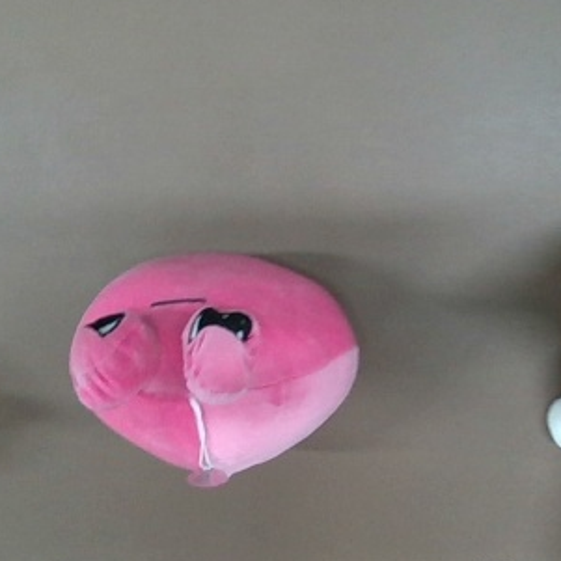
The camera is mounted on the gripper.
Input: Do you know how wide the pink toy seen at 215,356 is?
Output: 0.158m, roughly.
